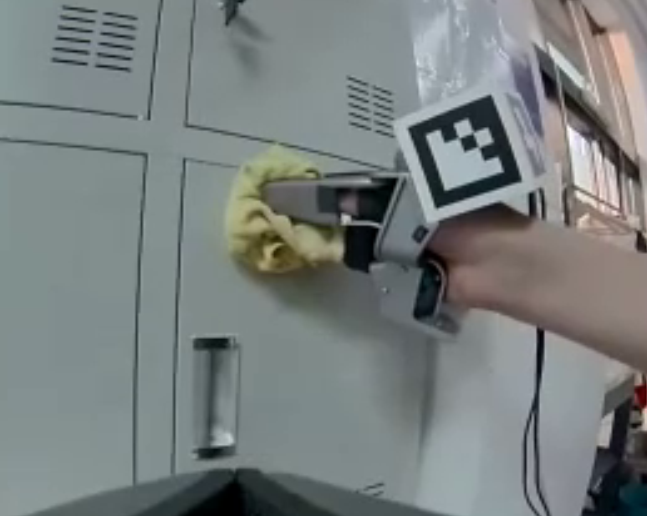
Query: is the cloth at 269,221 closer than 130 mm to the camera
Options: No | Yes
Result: No
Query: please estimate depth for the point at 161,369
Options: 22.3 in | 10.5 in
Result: 10.5 in
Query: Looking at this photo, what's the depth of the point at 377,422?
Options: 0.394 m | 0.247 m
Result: 0.394 m
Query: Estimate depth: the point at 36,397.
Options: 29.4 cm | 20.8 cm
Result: 20.8 cm
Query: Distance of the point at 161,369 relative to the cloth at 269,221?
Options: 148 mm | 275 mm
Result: 148 mm
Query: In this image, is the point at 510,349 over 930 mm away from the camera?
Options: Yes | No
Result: No
